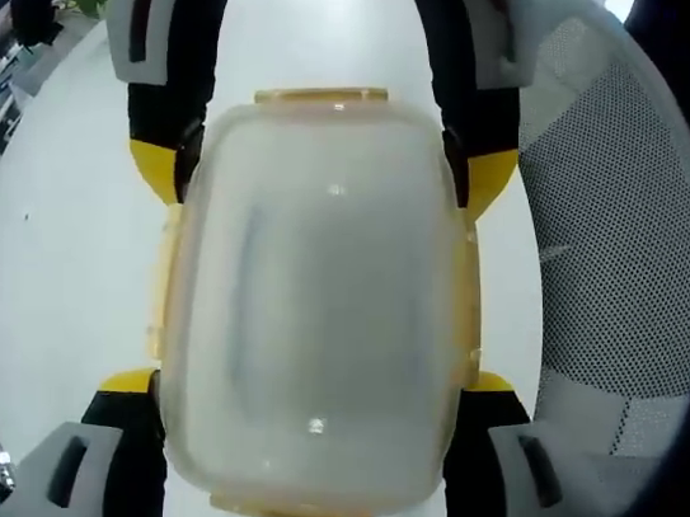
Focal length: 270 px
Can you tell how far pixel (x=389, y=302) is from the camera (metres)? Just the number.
0.177
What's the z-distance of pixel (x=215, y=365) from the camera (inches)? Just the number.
6.4
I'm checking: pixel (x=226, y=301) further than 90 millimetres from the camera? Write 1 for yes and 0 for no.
1
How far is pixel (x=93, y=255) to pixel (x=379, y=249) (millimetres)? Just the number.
244
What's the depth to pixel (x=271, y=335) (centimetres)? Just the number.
17.1
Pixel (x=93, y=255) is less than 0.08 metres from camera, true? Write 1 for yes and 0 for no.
0
